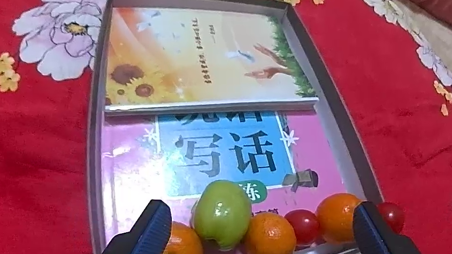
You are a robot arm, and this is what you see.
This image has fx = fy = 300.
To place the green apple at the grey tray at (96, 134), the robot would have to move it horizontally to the left in the image.
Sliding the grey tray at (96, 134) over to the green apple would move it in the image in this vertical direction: down.
